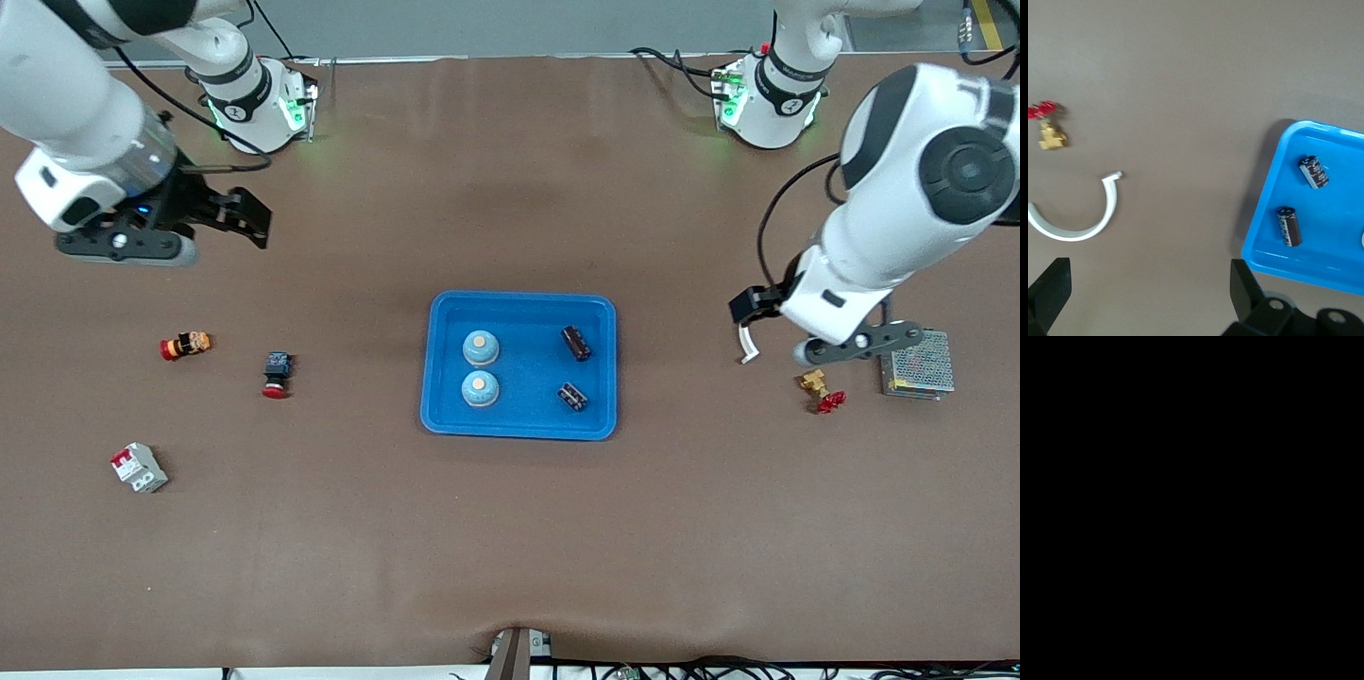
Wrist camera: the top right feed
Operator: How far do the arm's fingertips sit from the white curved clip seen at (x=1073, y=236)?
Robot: 35.5 cm.
